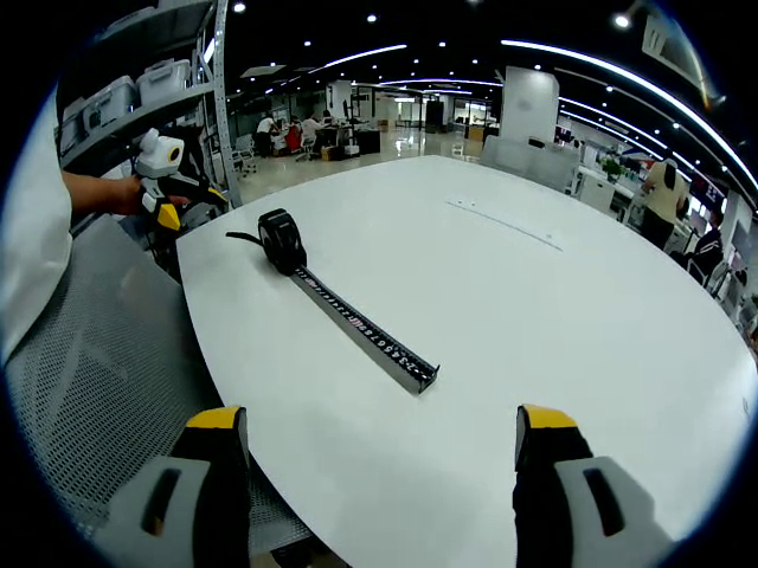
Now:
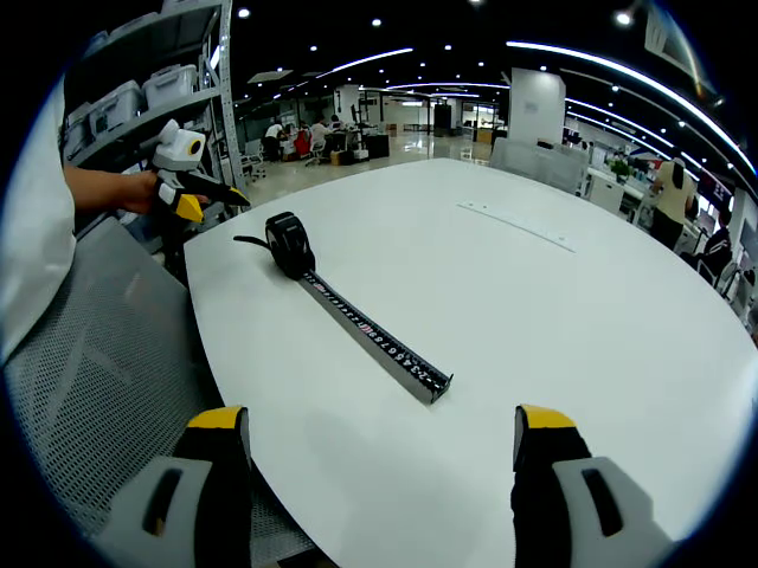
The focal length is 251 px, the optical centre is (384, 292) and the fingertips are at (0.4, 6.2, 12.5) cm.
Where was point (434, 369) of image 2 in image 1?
[421, 361]
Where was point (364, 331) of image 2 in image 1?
[354, 325]
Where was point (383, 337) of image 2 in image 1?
[372, 330]
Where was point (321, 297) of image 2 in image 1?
[312, 292]
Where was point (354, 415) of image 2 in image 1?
[346, 406]
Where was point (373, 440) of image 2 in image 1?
[366, 434]
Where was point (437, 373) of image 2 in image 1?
[424, 364]
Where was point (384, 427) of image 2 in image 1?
[375, 417]
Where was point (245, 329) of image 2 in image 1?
[239, 325]
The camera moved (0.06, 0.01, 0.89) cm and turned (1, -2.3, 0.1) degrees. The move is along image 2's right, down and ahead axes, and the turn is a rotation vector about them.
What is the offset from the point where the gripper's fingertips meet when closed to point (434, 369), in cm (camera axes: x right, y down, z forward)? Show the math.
In image 1: (421, 361)
Lens distortion: small
Corrected for the turn = (421, 361) rotated by (-1, 2.3, -0.1) degrees = (432, 366)
Disparity in y = 366 - 369 = -3 px, too small to triangulate
Estimated depth ≈ 20.7 cm
Right of the camera ≈ 4.3 cm
Down from the camera ≈ 6.7 cm
From the fingertips = (right, down, depth) - fingertips = (4.3, 6.7, 20.7) - (0.4, 6.2, 12.5) = (3.9, 0.5, 8.2) cm
Between the fingers? no
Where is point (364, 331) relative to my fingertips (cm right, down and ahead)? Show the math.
In image 1: (354, 325)
Lens distortion: small
Corrected for the turn = (354, 325) rotated by (-1, 2.3, -0.1) degrees = (364, 329)
Disparity in y = 329 - 331 = -2 px, too small to triangulate
Estimated depth ≈ 24.8 cm
Right of the camera = (x - centre x) * depth / focal length = (364 - 384) * 24.8 / 251 = -2.0 cm
Down from the camera = (y - centre y) * depth / focal length = (331 - 292) * 24.8 / 251 = 3.9 cm
From the fingertips = (right, down, depth) - fingertips = (-2.0, 3.9, 24.8) - (0.4, 6.2, 12.5) = (-2.4, -2.3, 12.3) cm
Between the fingers? no
